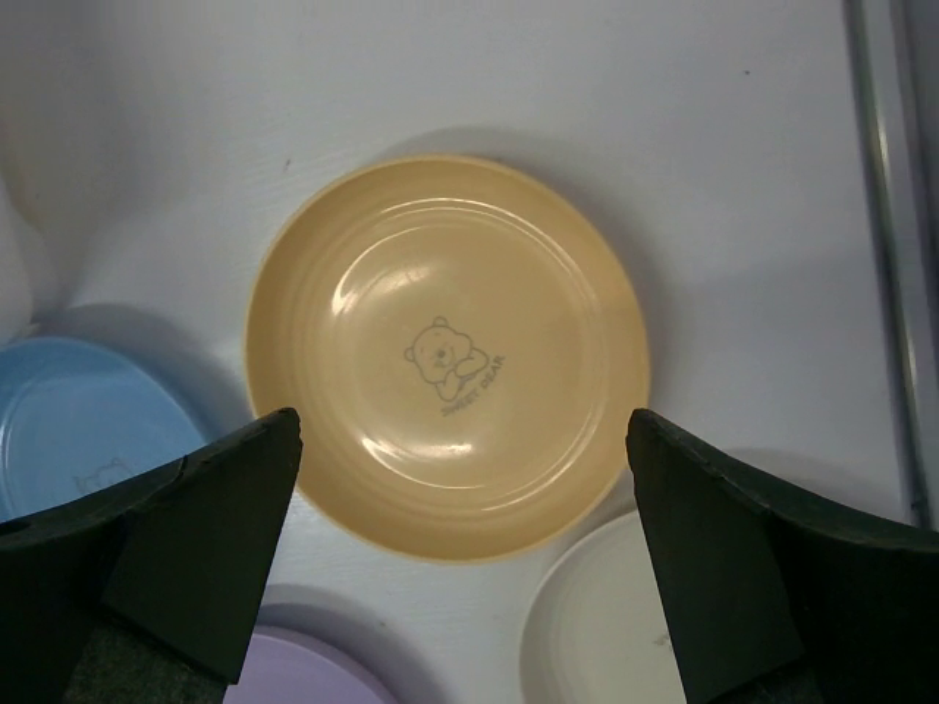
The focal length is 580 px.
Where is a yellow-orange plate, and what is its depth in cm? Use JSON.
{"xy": [448, 354], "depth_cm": 29.3}
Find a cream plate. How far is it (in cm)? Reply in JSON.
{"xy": [616, 624], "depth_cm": 30.6}
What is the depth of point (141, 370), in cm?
30.9
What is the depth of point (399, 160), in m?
0.26
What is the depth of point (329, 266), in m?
0.29
